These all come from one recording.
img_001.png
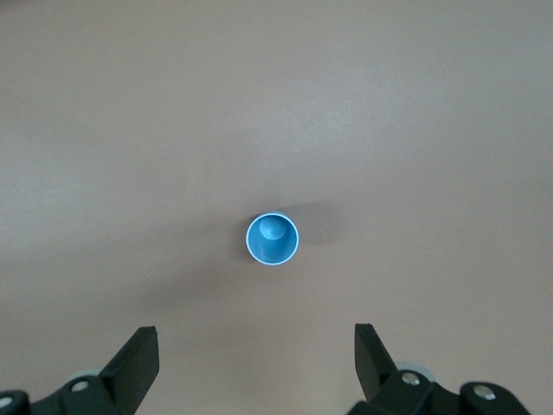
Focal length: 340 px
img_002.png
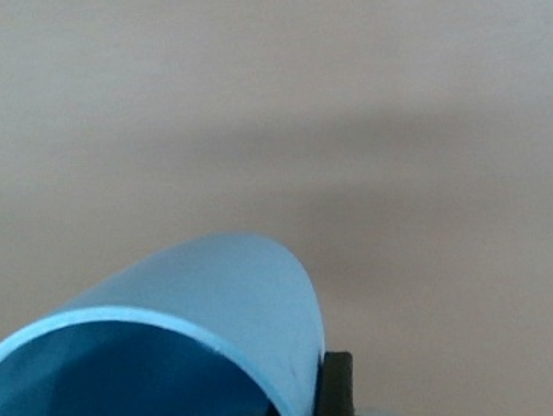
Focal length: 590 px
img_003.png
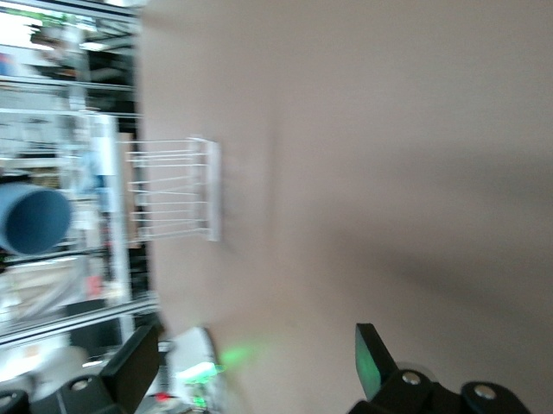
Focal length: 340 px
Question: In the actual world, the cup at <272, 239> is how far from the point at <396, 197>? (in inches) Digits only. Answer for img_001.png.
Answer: 9.0

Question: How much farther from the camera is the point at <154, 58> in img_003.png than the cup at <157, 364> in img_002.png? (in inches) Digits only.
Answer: 34.5

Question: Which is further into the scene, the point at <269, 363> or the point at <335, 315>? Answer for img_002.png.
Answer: point at <335, 315>

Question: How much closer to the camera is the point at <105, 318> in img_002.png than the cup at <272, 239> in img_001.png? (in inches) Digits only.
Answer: 18.5

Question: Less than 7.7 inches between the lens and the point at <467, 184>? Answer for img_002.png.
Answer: no

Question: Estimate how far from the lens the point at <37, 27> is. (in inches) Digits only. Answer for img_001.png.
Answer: 21.6

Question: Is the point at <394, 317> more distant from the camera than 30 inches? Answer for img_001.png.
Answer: no

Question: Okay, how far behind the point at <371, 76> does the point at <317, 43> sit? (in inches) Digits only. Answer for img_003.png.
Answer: 2.6

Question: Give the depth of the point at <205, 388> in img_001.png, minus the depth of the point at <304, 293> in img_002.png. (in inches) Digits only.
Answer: 17.8

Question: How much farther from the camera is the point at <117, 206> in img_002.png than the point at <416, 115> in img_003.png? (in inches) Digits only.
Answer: 6.9

